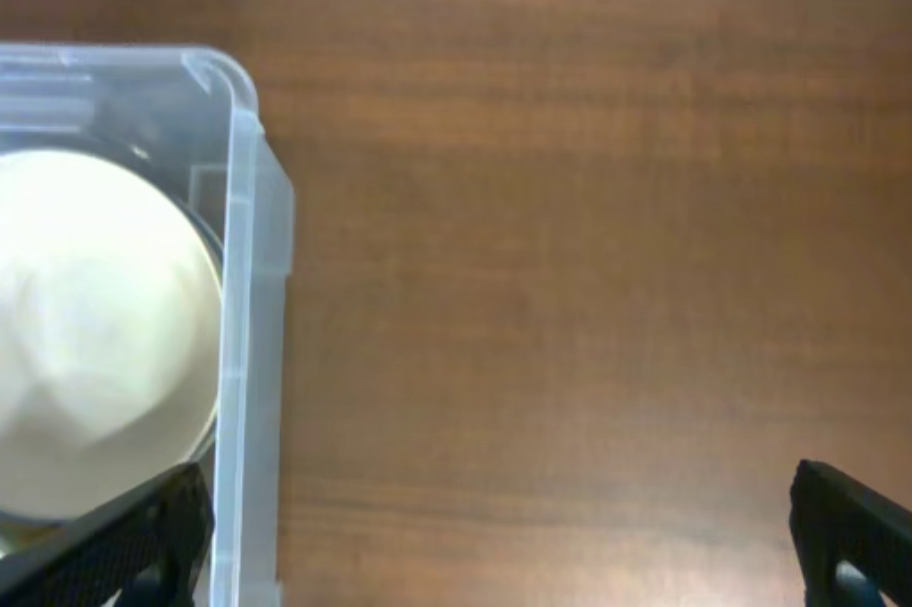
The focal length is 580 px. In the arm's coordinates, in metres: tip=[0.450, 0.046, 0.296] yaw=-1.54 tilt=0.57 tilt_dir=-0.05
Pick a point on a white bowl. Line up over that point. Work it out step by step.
White bowl: pixel (72, 278)
Spot straight below the gripper: (468, 396)
Offset right in the image ≈ -0.252 m
Offset up in the image ≈ 0.073 m
Image right, in the arm's axes = (cos(yaw), sin(yaw)) = (cos(-1.54), sin(-1.54)) = (0.031, -1.000)
Image up, in the arm's axes = (-sin(yaw), cos(yaw)) = (1.000, 0.031)
Move = offset right * image right + offset up * image up = -0.252 * (0.031, -1.000) + 0.073 * (1.000, 0.031) = (0.065, 0.254) m
Target = tip + move = (0.450, 0.046) + (0.065, 0.254) = (0.515, 0.300) m
Length of the move = sqrt(0.065^2 + 0.254^2) = 0.262 m
Already lined up (within 0.02 m)? 0.262 >= 0.02, so no
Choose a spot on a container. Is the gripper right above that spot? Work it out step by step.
Container: pixel (146, 107)
Spot straight below the gripper: (468, 396)
Offset right in the image ≈ -0.175 m
Offset up in the image ≈ 0.156 m
Image right, in the arm's axes = (cos(yaw), sin(yaw)) = (cos(-1.54), sin(-1.54)) = (0.031, -1.000)
Image up, in the arm's axes = (-sin(yaw), cos(yaw)) = (1.000, 0.031)
Move = offset right * image right + offset up * image up = -0.175 * (0.031, -1.000) + 0.156 * (1.000, 0.031) = (0.151, 0.180) m
Target = tip + move = (0.450, 0.046) + (0.151, 0.180) = (0.601, 0.226) m
Length of the move = sqrt(0.151^2 + 0.180^2) = 0.235 m
Lined up (within 0.02 m)? 0.235 >= 0.02, so no
